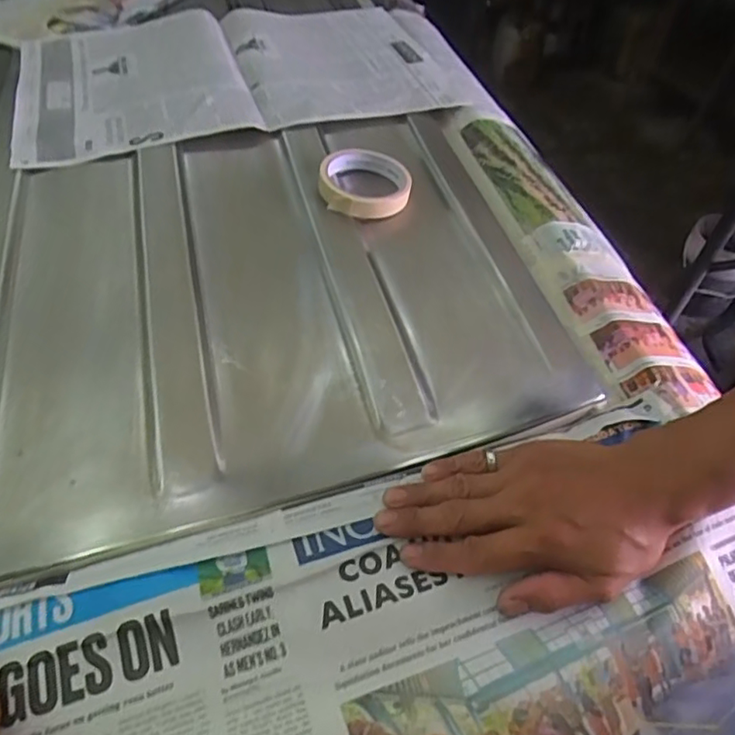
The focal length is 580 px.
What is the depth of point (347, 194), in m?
0.57
